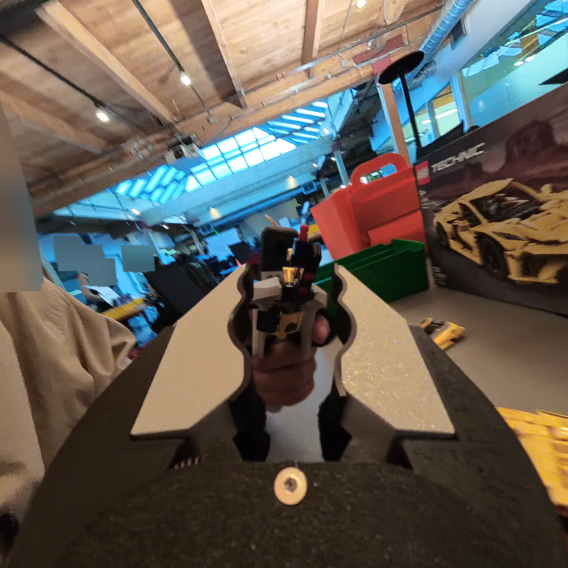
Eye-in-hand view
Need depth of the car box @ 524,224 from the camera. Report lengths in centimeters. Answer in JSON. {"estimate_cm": 35.2}
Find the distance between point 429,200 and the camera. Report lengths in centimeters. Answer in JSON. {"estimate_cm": 52.5}
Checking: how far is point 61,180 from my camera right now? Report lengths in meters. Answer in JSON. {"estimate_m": 4.987}
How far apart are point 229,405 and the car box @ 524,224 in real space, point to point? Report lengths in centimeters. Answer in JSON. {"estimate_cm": 45.0}
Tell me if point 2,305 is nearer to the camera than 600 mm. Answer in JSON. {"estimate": true}
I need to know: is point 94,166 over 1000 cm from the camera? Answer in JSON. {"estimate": false}
